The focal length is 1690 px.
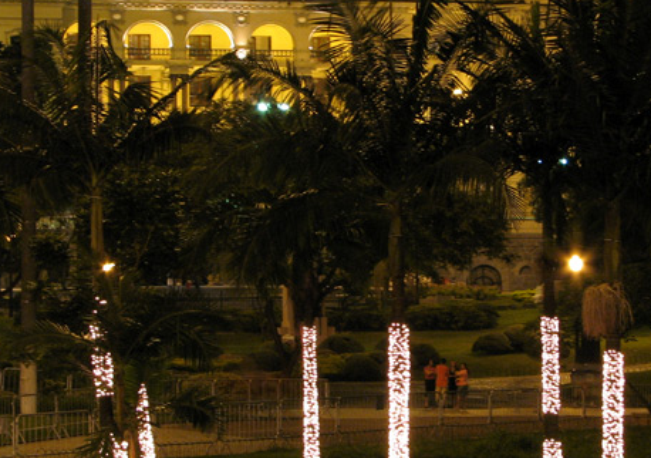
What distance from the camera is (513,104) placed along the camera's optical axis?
2631cm

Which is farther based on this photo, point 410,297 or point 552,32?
point 410,297

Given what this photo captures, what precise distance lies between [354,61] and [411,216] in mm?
10291

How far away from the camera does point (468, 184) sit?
25843mm

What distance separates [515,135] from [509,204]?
1.80 meters

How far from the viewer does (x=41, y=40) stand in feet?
97.0

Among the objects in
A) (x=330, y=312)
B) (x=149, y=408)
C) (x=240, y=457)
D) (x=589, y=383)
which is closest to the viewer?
(x=149, y=408)

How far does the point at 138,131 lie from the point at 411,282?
1670 inches

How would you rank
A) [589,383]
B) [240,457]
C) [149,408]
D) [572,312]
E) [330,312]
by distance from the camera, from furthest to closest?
[330,312]
[572,312]
[589,383]
[240,457]
[149,408]

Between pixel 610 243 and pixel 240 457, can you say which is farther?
pixel 240 457

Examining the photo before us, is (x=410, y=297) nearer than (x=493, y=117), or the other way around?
(x=493, y=117)

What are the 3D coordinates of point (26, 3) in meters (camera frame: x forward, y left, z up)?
(37.04, 6.53, 4.92)

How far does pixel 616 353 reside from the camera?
26.3 meters

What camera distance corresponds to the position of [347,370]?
49.2 m

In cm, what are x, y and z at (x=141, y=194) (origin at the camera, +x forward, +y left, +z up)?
(4573, 495, 94)

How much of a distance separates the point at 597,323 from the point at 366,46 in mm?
5703

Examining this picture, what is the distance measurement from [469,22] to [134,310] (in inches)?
282

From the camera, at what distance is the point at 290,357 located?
4763 centimetres

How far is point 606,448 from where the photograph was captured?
2518 cm

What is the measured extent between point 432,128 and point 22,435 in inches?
389

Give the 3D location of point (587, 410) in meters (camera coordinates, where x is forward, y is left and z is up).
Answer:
(38.71, -6.01, -4.16)

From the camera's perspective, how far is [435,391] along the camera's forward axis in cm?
3991

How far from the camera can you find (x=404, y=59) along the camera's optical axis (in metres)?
27.2
